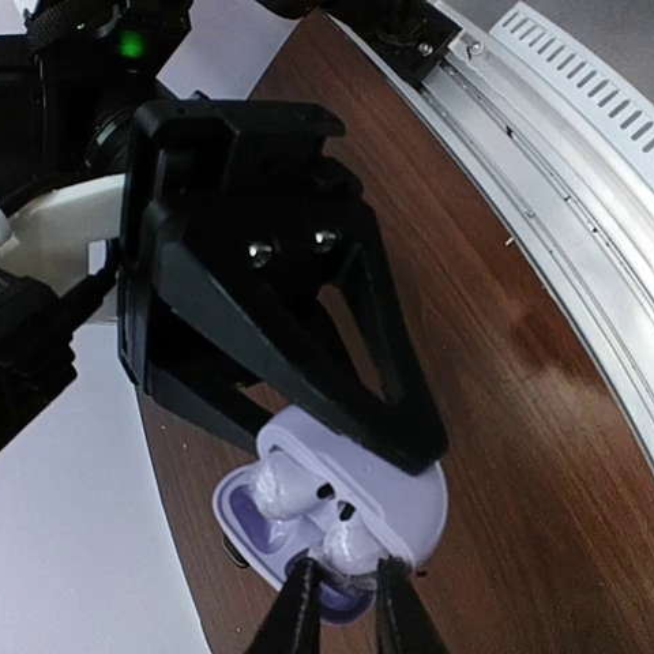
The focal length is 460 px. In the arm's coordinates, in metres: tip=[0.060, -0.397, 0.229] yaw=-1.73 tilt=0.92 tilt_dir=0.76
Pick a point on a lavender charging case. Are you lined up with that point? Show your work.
Lavender charging case: pixel (401, 507)
Spot straight below the gripper: (348, 579)
Error right in the image ~ 0.008 m
Error up in the image ~ 0.018 m
Image right, in the arm's axes = (cos(yaw), sin(yaw)) = (cos(-1.73), sin(-1.73)) = (-0.159, -0.987)
Image up, in the arm's axes = (-sin(yaw), cos(yaw)) = (0.987, -0.159)
Move = error right * image right + error up * image up = 0.008 * (-0.159, -0.987) + 0.018 * (0.987, -0.159) = (0.016, -0.011) m
Goal = tip + move = (0.060, -0.397) + (0.016, -0.011) = (0.076, -0.408) m
Length of the move = sqrt(0.016**2 + (-0.011)**2) = 0.019 m
Lined up (within 0.02 m)? 0.019 < 0.02, so yes
